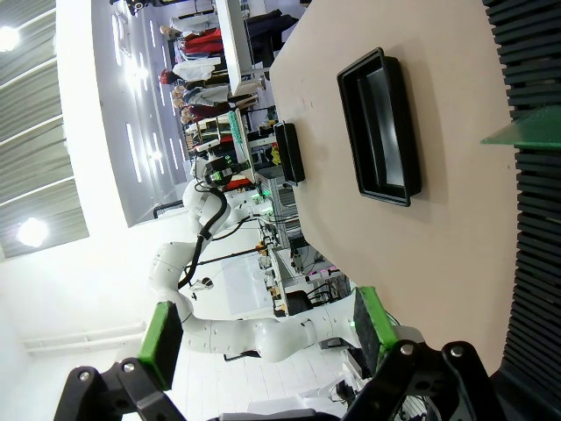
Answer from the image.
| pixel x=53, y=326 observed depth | 379.8 cm. |
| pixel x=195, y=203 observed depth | 96.9 cm. |
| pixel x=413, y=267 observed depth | 42.7 cm. |
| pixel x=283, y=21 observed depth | 233.0 cm. |
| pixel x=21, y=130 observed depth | 331.1 cm. |
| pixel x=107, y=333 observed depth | 402.0 cm. |
